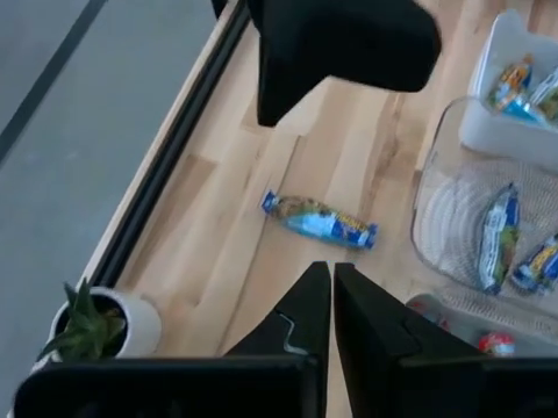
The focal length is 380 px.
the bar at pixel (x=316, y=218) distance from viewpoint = 407 mm.
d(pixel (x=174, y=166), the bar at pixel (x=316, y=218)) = 187 mm.
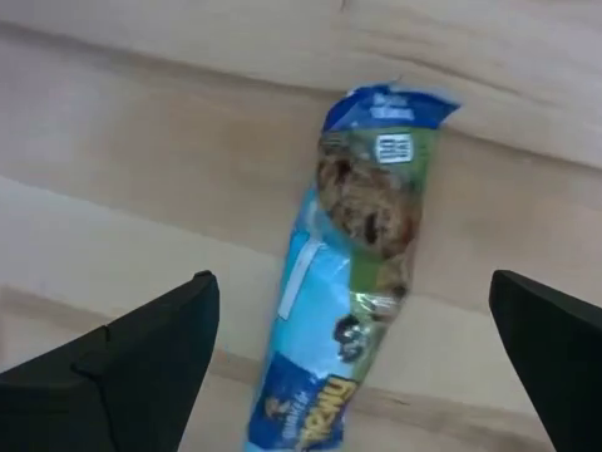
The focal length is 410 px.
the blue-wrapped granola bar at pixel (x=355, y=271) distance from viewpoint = 117 mm.
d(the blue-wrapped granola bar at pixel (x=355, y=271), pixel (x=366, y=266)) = 4 mm.
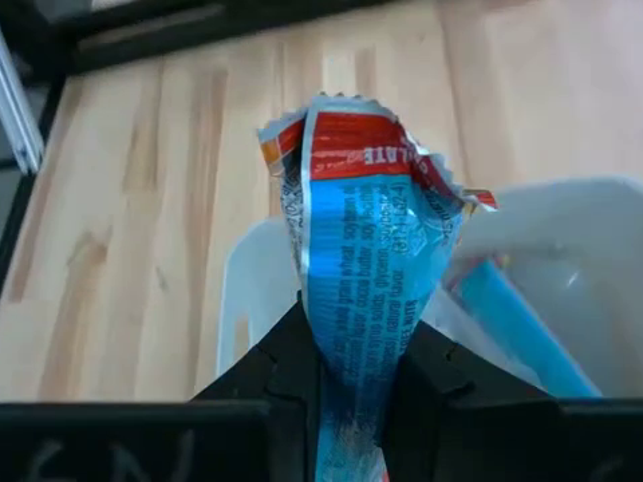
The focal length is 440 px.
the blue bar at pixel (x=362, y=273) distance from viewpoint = 67 mm.
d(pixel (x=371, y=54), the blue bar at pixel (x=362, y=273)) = 330 mm.
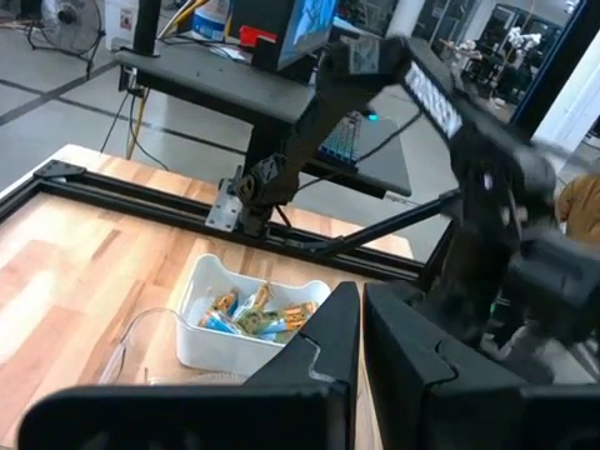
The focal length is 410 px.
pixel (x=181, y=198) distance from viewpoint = 785 mm.
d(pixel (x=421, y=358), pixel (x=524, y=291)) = 306 mm.
